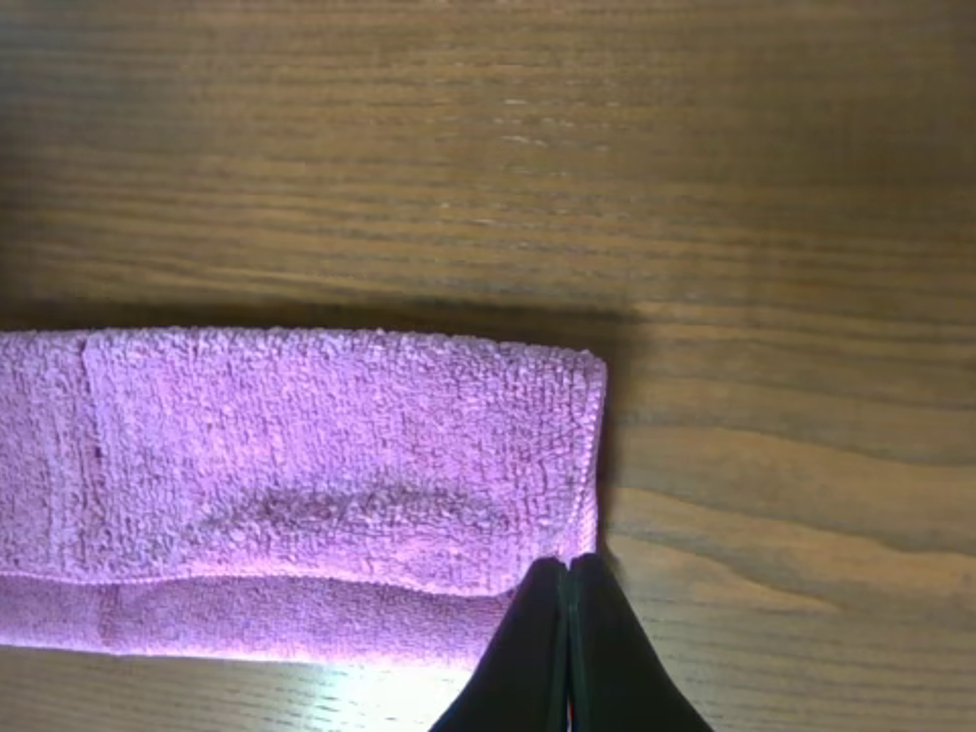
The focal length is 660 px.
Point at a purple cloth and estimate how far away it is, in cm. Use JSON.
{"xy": [232, 495], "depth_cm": 20.6}
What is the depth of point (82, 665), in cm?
23.0
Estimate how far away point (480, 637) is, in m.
0.200
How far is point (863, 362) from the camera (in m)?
0.198
